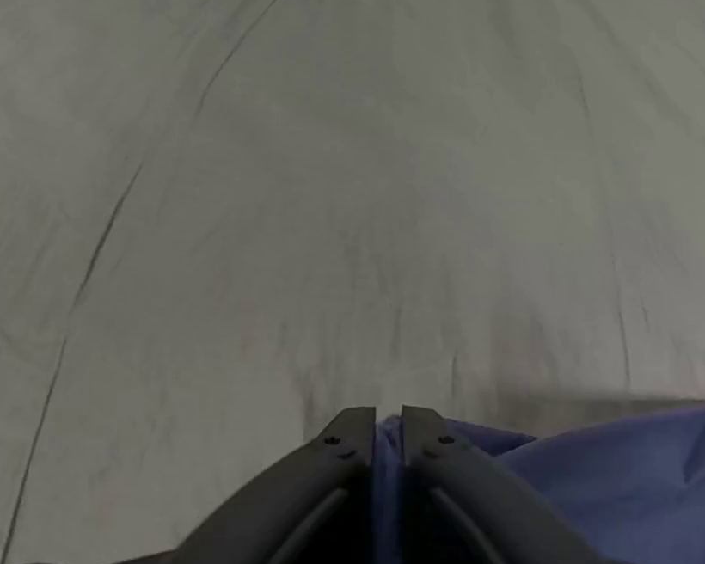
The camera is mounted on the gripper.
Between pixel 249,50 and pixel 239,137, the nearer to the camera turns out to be pixel 239,137.
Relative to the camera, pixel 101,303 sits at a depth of 0.223 m.
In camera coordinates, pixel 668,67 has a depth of 0.366 m.
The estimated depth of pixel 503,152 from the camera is 0.288 m.
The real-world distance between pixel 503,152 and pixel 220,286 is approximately 0.188 m.
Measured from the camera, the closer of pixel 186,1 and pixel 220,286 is pixel 220,286.
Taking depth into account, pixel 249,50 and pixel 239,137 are 0.098 m apart.
